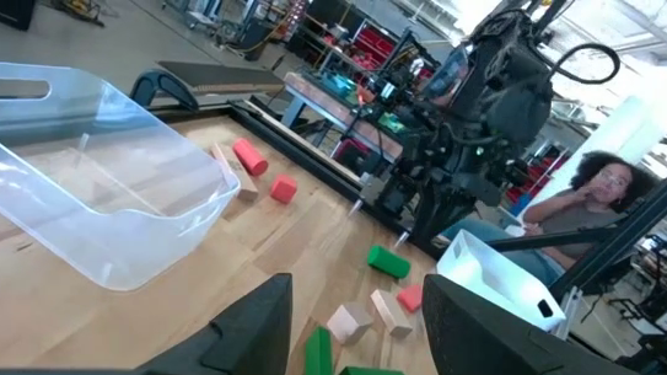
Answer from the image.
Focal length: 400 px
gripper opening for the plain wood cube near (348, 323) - 3.6 cm
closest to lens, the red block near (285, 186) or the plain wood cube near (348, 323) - The plain wood cube
